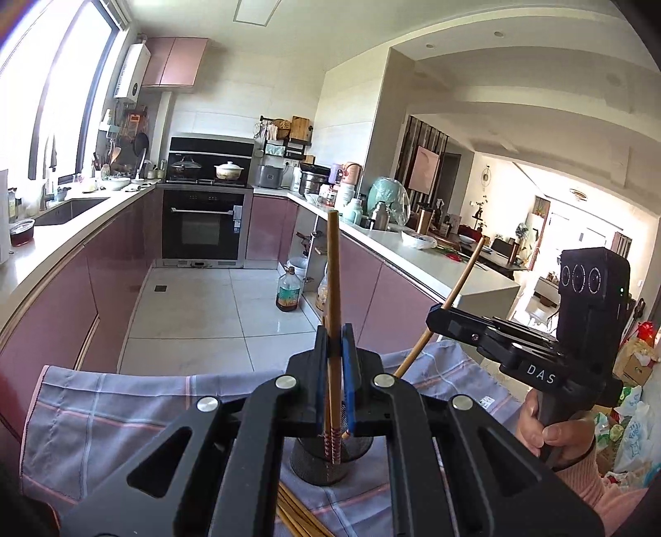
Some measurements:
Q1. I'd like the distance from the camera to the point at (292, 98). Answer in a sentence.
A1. Measured from the camera, the point at (292, 98) is 2.40m away.

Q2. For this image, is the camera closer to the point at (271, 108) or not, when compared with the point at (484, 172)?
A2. Yes

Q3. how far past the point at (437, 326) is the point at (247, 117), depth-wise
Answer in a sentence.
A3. With the point at (437, 326) set to zero depth, the point at (247, 117) sits at 2.13m.

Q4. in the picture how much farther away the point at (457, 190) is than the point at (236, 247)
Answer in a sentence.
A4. The point at (457, 190) is more remote from the camera than the point at (236, 247) by 1.81m.

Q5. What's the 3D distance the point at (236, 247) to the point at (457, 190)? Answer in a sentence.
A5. The point at (236, 247) and the point at (457, 190) sit about 3.90m from each other.

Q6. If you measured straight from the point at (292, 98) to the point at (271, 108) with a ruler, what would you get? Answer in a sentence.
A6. The straight-line distance between the point at (292, 98) and the point at (271, 108) is 0.28m.

